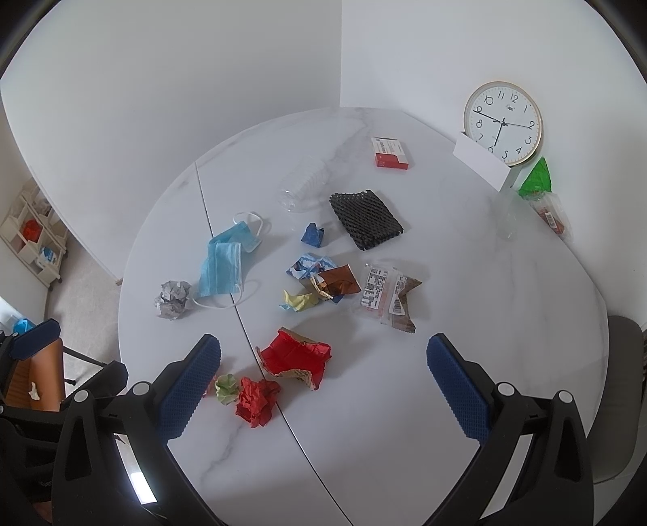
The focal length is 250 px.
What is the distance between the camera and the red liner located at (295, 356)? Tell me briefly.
Maybe 30.6 centimeters.
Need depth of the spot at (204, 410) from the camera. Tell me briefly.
About 28.2 centimeters.
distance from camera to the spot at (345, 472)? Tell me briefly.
24.0 centimeters, roughly.
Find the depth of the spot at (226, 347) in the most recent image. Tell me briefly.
33.9 centimeters, roughly.
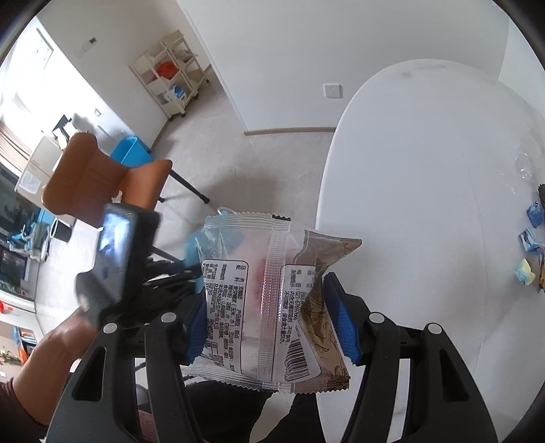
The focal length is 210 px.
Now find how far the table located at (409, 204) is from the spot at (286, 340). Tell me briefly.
roughly 23.9 centimeters
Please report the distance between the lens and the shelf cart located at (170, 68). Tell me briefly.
Close to 147.8 centimeters.
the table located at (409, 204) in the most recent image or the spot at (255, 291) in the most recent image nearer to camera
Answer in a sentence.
The spot at (255, 291) in the most recent image is the nearer one.
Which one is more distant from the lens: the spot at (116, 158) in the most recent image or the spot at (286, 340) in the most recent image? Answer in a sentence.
The spot at (116, 158) in the most recent image, it's more distant.
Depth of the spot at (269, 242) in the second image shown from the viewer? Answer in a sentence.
The camera is 10.6 centimeters from the spot at (269, 242) in the second image shown.
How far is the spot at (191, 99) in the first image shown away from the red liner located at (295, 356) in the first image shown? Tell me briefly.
~112.5 centimeters
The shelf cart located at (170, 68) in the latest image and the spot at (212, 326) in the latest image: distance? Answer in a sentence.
They're about 232.3 centimeters apart.
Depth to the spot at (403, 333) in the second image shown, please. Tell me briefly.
Roughly 6.6 centimeters.
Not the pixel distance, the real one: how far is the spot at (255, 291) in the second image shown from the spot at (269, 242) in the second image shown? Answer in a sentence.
The distance is about 2.6 centimeters.
